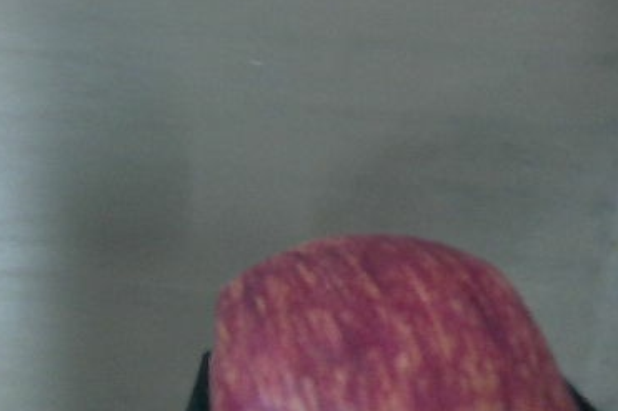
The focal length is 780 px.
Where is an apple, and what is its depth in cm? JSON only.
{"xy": [393, 406], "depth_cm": 10.5}
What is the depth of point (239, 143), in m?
0.244
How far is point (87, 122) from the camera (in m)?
0.244
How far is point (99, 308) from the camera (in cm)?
25.4
